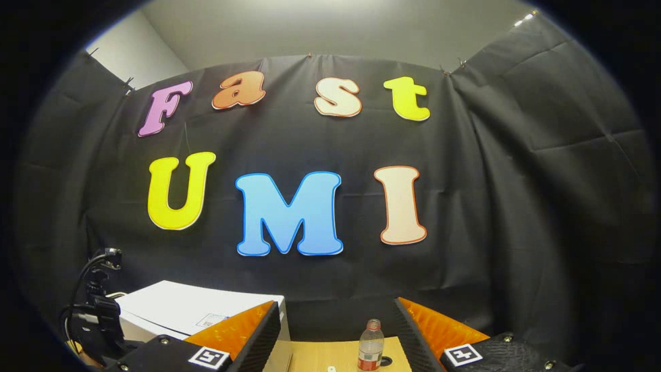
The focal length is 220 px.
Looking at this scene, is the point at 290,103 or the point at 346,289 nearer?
the point at 346,289

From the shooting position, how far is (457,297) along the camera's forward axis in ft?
1.95

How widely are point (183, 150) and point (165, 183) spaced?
15.6 cm

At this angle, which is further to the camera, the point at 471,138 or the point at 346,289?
the point at 471,138

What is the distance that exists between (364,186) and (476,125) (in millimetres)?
591

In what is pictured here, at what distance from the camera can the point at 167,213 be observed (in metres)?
0.62

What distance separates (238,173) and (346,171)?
1.213 feet

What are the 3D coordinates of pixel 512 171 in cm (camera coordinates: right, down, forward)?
(63.5, -8.8, 56.0)

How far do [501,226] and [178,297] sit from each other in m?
1.02

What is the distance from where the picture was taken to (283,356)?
1.142ft

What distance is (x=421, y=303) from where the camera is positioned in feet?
2.02

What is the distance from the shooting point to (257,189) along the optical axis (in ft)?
2.25

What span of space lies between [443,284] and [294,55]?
4.152ft

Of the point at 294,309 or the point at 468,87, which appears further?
the point at 468,87

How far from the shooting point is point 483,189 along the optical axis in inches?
26.77

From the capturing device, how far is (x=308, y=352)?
1.498 feet

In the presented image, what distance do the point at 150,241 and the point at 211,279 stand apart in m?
0.32

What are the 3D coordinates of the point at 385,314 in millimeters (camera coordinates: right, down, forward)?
(191, 487, 596)

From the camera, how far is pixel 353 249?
0.67 meters

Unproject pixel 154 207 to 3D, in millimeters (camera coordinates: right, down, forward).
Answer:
(-675, 64, 619)

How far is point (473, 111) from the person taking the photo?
75.1 centimetres

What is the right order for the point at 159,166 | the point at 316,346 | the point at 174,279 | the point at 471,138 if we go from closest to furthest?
the point at 316,346, the point at 174,279, the point at 159,166, the point at 471,138

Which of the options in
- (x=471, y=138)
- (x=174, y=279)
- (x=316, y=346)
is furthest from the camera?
(x=471, y=138)
